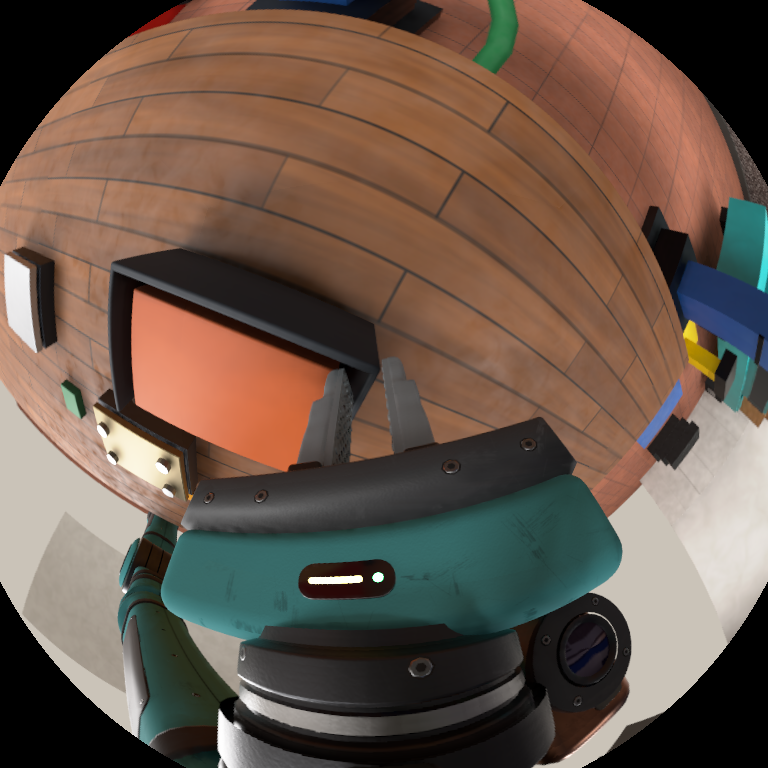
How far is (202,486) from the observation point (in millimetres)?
66

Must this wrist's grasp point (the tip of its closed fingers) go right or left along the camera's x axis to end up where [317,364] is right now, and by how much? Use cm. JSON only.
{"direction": "left", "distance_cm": 2.9}

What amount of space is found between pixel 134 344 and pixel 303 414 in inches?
5.62

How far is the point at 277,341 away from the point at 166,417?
12.5cm

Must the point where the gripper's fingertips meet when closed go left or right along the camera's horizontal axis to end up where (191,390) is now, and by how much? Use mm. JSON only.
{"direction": "left", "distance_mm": 126}

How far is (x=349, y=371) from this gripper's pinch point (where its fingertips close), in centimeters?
6.1

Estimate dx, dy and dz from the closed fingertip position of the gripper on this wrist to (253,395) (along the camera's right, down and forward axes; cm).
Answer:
(-7.5, 1.1, 0.3)

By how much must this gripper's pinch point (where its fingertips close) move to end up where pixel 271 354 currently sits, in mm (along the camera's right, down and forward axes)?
(-56, -14, -10)

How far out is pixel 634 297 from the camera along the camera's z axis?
8.21 inches

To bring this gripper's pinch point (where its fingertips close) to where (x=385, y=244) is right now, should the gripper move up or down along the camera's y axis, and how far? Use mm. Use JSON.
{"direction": "up", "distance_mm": 105}

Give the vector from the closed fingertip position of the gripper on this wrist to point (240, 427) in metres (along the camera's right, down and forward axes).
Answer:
(-0.094, 0.035, 0.015)

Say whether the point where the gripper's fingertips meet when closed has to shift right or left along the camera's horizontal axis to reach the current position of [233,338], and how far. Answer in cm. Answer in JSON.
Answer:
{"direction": "left", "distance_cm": 7.9}

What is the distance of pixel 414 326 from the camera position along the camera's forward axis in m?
0.219

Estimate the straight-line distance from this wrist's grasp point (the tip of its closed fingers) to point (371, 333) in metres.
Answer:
0.048

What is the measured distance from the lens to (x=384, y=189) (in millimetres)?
159

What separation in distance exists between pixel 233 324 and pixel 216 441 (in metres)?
0.098

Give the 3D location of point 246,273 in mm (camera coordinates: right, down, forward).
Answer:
(-109, -88, 174)

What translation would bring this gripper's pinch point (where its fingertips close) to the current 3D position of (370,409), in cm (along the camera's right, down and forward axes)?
(-0.3, 2.9, 10.7)

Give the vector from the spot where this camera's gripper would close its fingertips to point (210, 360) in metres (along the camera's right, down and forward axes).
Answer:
(-0.100, -0.011, -0.013)

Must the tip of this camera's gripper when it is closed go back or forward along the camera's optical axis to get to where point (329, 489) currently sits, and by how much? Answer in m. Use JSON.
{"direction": "back", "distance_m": 0.093}
